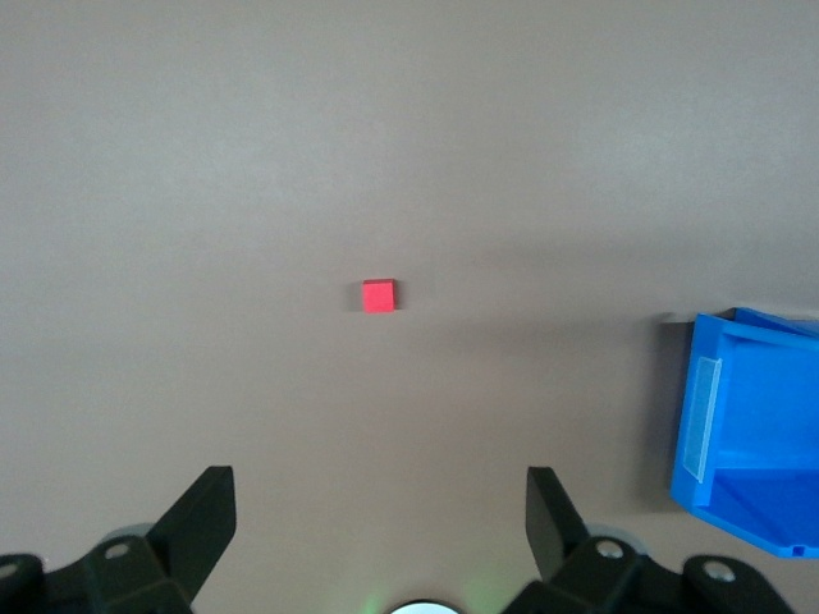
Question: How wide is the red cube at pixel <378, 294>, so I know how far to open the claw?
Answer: Approximately 3.9 cm.

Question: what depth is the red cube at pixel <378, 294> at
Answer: Roughly 57.8 cm from the viewpoint.

